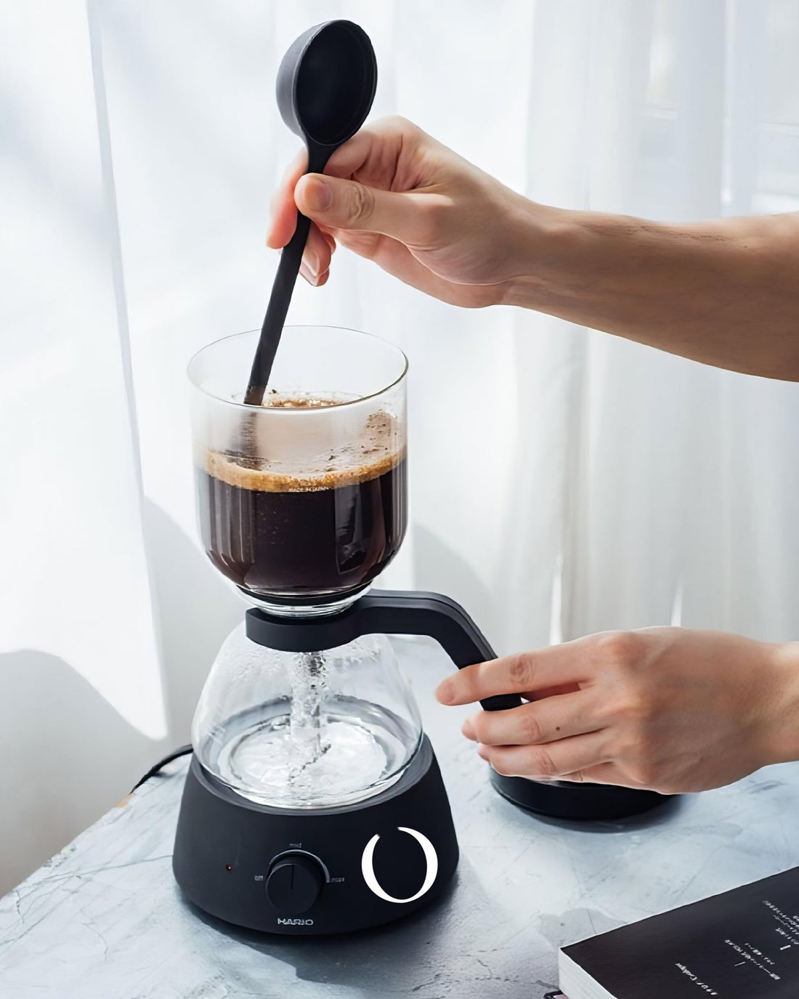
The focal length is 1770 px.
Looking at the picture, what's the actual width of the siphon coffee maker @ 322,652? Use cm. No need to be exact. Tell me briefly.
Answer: Around 15 cm, I'd say.
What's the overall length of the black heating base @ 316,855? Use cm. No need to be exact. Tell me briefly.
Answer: Probably 16 cm.
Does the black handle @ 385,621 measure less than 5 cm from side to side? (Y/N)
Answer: Y
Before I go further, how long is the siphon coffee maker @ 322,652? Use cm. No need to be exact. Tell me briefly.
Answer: close to 33 cm
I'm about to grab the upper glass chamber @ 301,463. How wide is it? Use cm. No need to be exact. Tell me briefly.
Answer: The upper glass chamber @ 301,463: about 11 cm.
